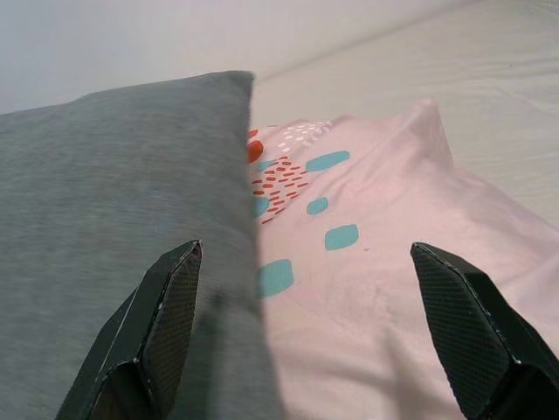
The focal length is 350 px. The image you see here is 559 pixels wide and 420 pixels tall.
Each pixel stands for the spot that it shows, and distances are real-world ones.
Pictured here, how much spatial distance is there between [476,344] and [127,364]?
0.243ft

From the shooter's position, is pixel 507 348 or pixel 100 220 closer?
pixel 507 348

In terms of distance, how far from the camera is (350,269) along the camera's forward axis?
24.2 cm

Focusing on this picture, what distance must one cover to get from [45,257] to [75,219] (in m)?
0.019

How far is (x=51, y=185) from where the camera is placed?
157 mm

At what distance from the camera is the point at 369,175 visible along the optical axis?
1.022ft

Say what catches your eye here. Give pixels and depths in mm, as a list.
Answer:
- pink pillow (349, 289): 232 mm
- grey pillow (113, 201): 153 mm

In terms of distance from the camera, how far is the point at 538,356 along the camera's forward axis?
6.7 centimetres

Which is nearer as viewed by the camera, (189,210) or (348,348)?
(189,210)

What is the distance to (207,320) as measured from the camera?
5.02 inches

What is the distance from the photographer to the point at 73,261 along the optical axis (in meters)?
0.131

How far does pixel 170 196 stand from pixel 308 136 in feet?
0.961

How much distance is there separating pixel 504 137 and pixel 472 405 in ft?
1.461

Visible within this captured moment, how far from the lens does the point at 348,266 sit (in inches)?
9.68

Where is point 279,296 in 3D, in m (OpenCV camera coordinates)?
(0.001, 0.066, 0.258)

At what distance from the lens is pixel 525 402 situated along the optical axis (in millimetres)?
69

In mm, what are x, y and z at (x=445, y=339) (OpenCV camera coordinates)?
(44, 36, 94)
